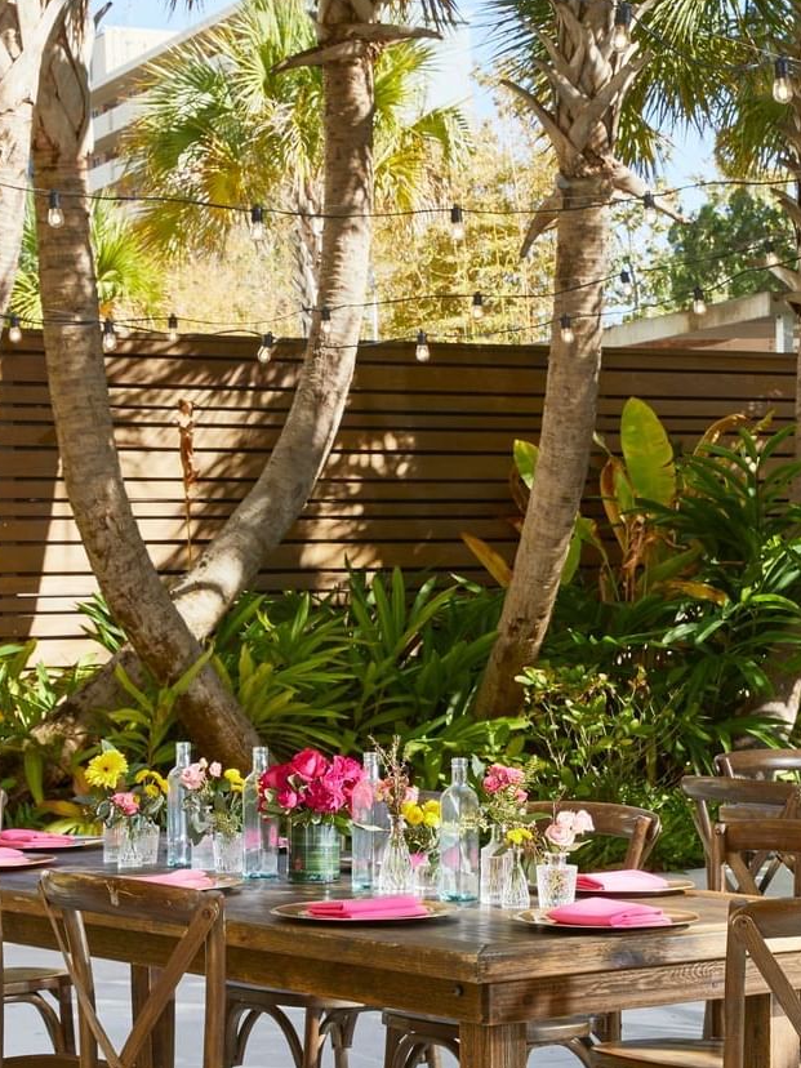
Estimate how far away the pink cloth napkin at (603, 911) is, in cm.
399.4
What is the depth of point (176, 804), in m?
4.879
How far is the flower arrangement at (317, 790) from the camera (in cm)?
453.9
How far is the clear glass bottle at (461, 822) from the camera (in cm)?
435.5
